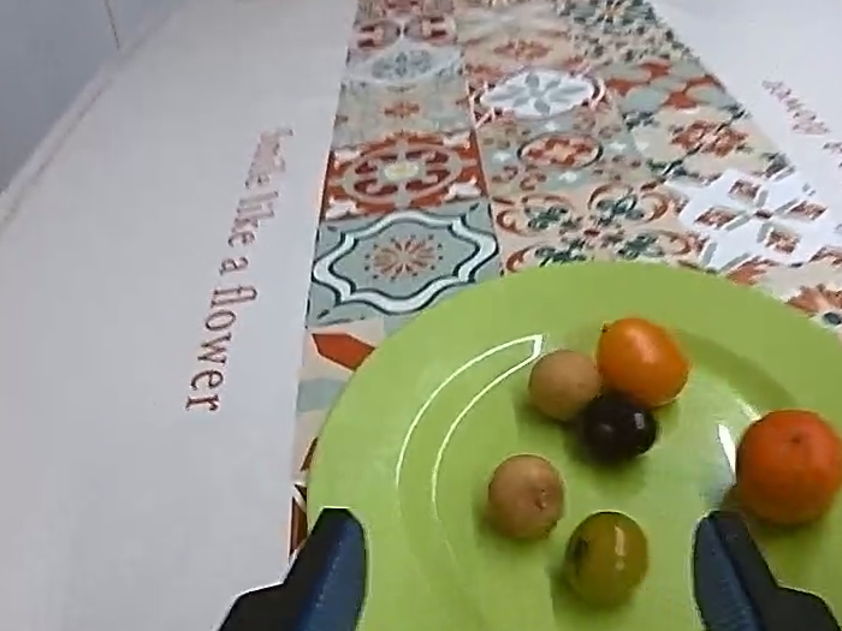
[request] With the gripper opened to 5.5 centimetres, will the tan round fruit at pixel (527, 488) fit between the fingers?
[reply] yes
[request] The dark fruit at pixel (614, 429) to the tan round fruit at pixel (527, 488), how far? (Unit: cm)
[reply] Around 4.2 centimetres.
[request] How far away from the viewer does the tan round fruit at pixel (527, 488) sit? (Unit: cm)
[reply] I'd estimate 24.0 centimetres.
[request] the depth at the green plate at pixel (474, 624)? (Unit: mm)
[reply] I'd estimate 222 millimetres.
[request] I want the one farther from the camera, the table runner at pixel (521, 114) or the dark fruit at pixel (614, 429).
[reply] The table runner is the farther one.
